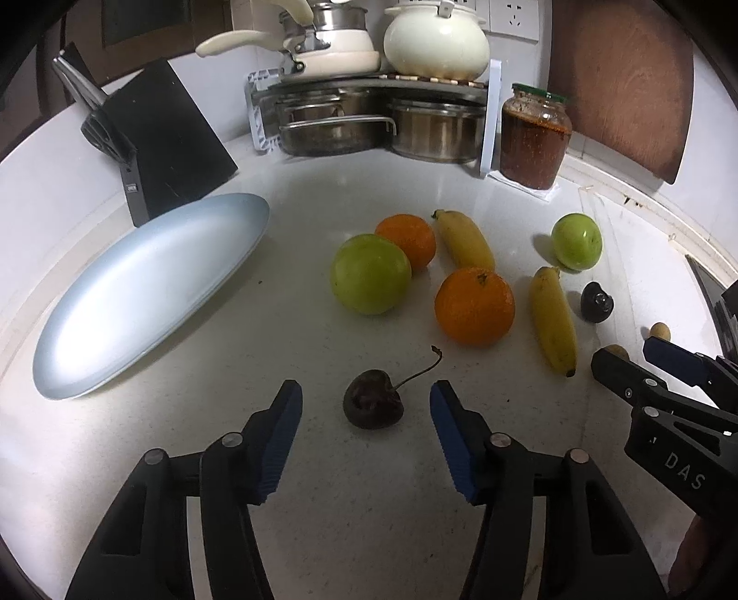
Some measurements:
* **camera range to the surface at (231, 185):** 14 inches
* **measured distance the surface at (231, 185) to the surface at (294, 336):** 12 inches
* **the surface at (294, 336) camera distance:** 7 inches
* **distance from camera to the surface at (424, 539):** 4 inches
